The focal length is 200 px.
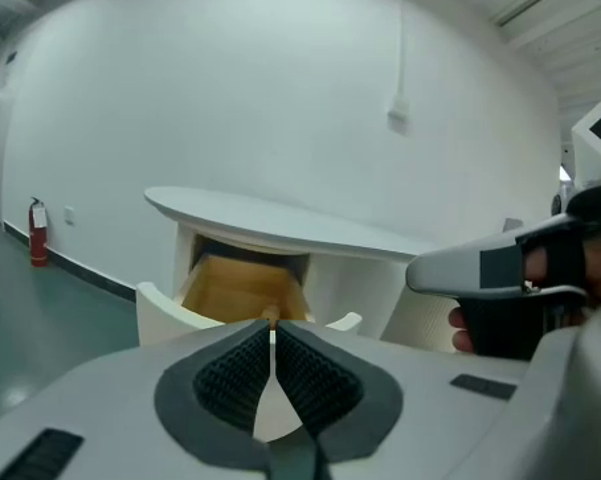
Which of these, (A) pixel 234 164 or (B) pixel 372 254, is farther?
(A) pixel 234 164

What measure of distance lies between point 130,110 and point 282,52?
815 millimetres

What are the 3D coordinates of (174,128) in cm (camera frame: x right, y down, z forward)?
(-57.4, -51.4, 72.2)

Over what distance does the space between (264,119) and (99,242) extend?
1.134 metres

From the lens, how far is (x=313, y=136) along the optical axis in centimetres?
81.0

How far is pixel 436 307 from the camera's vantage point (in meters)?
0.607

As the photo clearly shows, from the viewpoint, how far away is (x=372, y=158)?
2.834 ft

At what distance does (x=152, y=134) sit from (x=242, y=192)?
0.544m

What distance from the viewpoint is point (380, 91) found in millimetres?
791

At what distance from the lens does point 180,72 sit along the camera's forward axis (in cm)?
65.1

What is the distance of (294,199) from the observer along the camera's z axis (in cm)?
86.7

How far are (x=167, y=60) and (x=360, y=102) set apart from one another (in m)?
0.979

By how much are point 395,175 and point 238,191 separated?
735mm

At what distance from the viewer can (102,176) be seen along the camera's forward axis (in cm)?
71.8

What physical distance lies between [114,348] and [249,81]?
1415 mm

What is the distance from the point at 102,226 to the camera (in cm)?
78.5

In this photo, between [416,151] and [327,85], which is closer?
[327,85]

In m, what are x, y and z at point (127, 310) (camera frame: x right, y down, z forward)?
(-0.950, 0.423, 0.851)

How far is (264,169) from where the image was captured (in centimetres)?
82.1

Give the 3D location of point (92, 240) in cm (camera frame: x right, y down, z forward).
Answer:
(-119.8, 2.7, 79.2)

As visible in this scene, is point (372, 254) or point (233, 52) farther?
point (233, 52)
